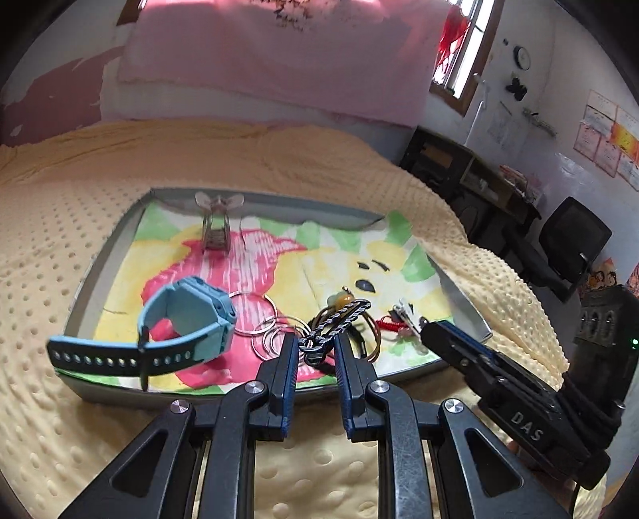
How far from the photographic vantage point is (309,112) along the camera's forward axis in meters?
0.85

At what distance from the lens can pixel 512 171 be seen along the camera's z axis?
1.12 m

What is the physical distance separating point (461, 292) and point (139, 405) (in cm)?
31.0

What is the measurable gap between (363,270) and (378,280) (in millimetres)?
21

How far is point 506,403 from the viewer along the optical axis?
79 mm

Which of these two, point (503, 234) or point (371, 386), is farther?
point (503, 234)

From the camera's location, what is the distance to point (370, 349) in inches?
7.34

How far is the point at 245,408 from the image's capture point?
6.7 centimetres

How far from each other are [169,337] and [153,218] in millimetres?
162

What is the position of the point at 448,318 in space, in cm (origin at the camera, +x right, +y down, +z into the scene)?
(14.9, 4.5, 24.7)

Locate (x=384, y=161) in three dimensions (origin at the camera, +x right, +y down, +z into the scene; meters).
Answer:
(0.224, -0.380, 0.719)

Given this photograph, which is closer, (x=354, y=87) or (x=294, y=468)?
(x=294, y=468)

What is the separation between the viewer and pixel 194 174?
0.46 metres

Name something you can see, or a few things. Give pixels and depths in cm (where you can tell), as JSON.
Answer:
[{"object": "dotted cream blanket", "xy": [60, 224]}, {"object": "painted paper liner", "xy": [280, 256], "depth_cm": 25.6}]

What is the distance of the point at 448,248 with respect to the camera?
0.45 metres

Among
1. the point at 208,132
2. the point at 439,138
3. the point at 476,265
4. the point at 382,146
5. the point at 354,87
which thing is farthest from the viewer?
the point at 382,146

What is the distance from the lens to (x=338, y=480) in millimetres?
101

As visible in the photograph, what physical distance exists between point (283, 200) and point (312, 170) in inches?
13.46
